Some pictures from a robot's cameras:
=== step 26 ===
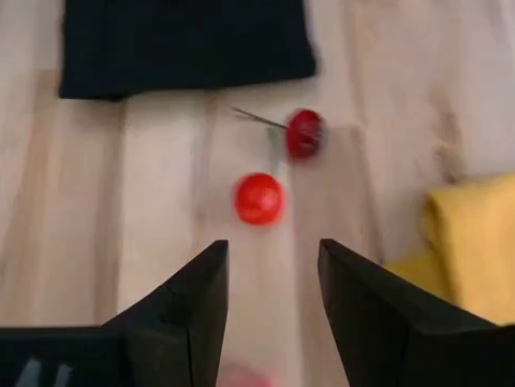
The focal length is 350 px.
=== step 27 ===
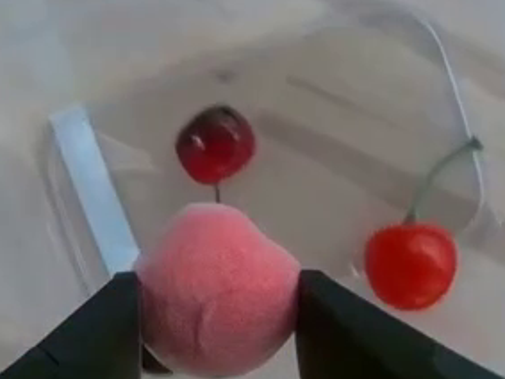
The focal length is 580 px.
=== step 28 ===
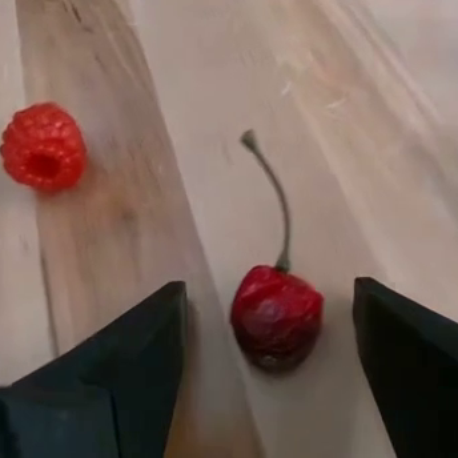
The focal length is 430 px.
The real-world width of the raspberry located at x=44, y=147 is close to 22 millimeters.
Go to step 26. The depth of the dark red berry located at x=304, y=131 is 166 millimeters.
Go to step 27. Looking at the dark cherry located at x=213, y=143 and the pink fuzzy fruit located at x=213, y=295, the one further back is the dark cherry.
